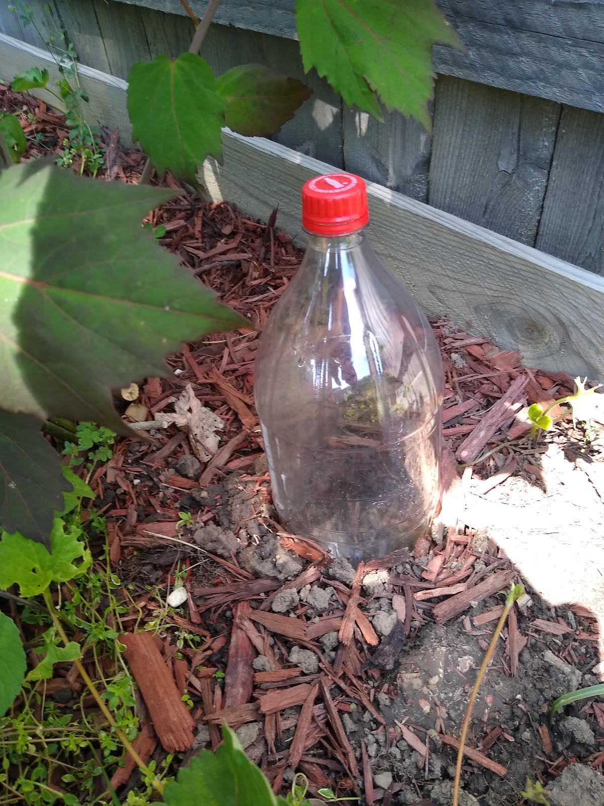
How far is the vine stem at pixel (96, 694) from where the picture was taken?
17.1in
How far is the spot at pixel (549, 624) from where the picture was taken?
18.1in
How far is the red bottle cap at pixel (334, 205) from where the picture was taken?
15.5in
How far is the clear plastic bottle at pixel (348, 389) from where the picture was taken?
20.3in
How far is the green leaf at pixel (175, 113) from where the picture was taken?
17.3in
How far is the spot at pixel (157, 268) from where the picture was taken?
11.8in
